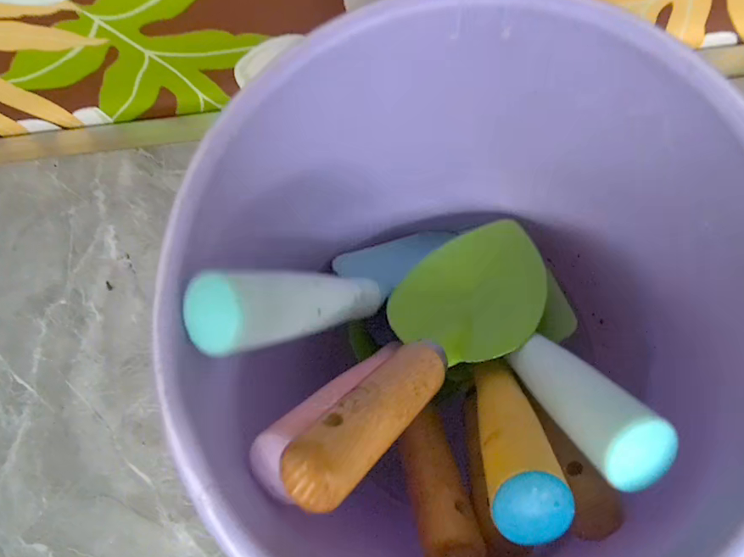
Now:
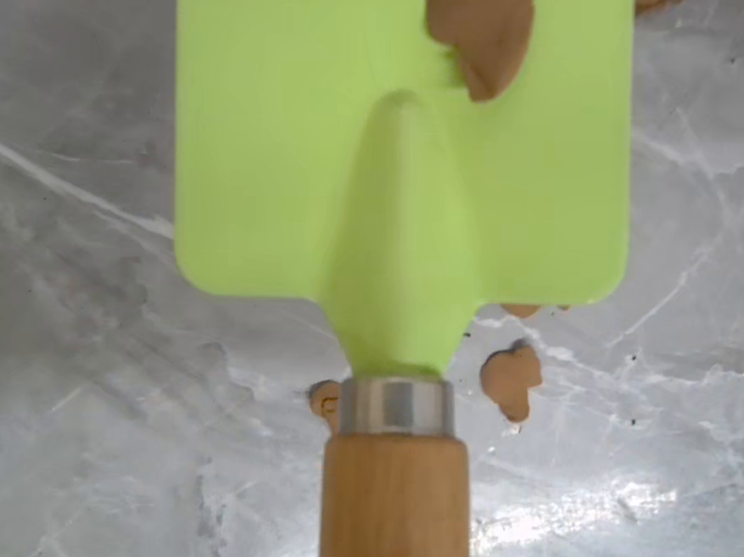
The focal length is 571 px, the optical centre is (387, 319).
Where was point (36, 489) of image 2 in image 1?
out of view
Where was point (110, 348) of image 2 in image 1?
out of view
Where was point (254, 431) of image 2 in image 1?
out of view
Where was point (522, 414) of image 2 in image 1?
out of view
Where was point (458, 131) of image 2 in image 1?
out of view
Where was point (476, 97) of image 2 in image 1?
out of view
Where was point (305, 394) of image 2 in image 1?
out of view
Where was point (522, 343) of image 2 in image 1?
out of view
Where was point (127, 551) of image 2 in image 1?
out of view
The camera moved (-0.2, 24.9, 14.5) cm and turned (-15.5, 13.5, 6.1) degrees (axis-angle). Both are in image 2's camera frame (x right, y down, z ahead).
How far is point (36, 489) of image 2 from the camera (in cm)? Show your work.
Same point in image 1: out of view, so can't triangulate
Depth ≈ 20.4 cm
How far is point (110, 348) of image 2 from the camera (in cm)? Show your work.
Same point in image 1: out of view, so can't triangulate
Depth ≈ 20.5 cm
